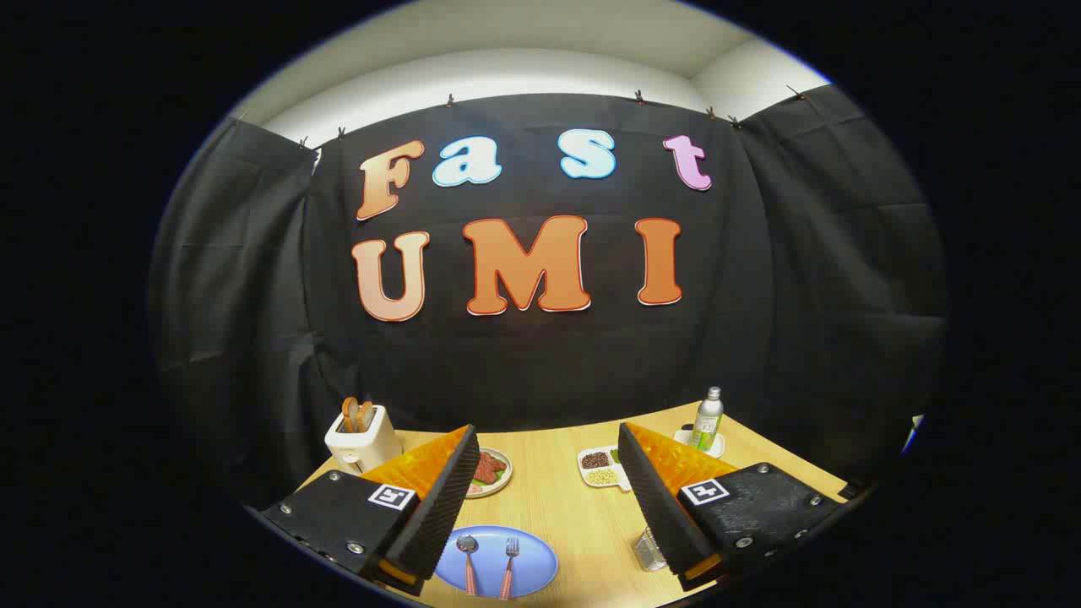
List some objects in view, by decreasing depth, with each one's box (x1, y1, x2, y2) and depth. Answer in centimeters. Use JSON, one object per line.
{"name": "orange letter", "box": [635, 218, 682, 306], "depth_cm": 79.6}
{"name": "orange letter", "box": [463, 215, 590, 316], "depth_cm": 75.6}
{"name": "orange letter", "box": [352, 231, 429, 322], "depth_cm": 73.1}
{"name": "blue letter", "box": [557, 129, 616, 179], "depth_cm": 72.0}
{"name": "blue letter", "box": [432, 137, 502, 187], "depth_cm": 70.0}
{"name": "orange letter", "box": [356, 140, 424, 220], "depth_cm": 69.2}
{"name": "green bottle", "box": [689, 387, 723, 452], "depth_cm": 47.3}

